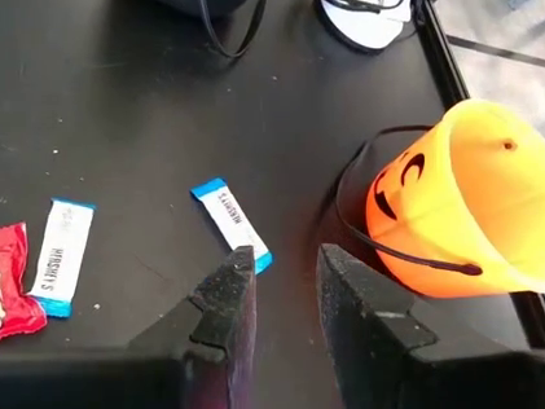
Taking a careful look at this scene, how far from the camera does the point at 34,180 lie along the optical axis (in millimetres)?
315

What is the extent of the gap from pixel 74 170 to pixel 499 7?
10.670ft

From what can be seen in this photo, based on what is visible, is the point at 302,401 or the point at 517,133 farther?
the point at 517,133

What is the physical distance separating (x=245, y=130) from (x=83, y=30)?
0.592 ft

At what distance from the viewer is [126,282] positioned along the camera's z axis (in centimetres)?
32.0

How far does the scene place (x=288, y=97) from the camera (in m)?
0.475

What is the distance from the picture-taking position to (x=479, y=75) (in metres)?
2.378

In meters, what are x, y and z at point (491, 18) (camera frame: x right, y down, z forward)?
(1.382, -1.177, 2.714)

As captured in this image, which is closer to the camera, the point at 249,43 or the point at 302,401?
the point at 302,401

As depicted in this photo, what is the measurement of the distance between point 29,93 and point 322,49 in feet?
1.141

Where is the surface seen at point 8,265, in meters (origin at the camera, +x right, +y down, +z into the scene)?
(-0.179, 0.042, 0.274)

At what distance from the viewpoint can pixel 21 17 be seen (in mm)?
360

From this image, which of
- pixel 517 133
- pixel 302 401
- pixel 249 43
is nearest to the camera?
pixel 302 401

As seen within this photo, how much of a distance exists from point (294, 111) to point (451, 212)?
8.18 inches

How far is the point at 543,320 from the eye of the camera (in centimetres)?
52.0

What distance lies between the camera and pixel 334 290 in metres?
0.093

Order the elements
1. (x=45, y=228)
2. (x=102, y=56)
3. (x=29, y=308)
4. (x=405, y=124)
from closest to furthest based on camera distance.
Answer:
(x=29, y=308) → (x=45, y=228) → (x=102, y=56) → (x=405, y=124)

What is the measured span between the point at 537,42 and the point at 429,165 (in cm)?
320.2

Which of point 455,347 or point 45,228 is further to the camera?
point 45,228

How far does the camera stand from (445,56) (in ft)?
2.072

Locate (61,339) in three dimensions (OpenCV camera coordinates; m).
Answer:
(-0.147, 0.094, 0.286)

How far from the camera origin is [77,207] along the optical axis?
0.313m

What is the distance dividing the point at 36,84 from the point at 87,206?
122 mm
